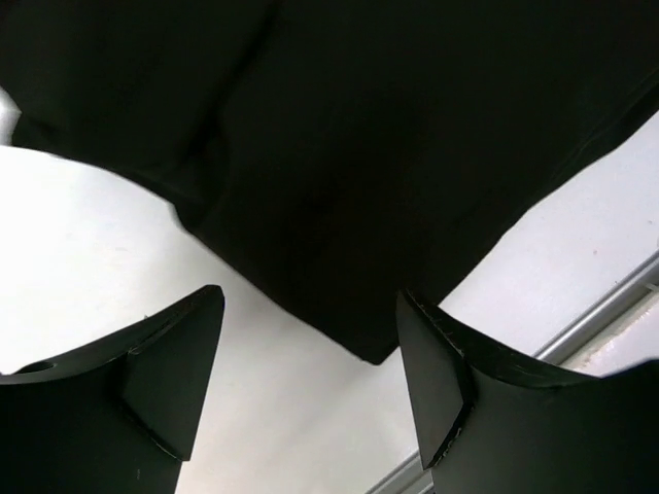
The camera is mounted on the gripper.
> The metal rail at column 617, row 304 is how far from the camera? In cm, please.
27.6cm
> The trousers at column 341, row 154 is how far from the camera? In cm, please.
19.6cm
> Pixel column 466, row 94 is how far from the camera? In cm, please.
19.4cm
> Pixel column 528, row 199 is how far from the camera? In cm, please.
22.3cm
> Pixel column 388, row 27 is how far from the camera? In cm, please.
17.7cm
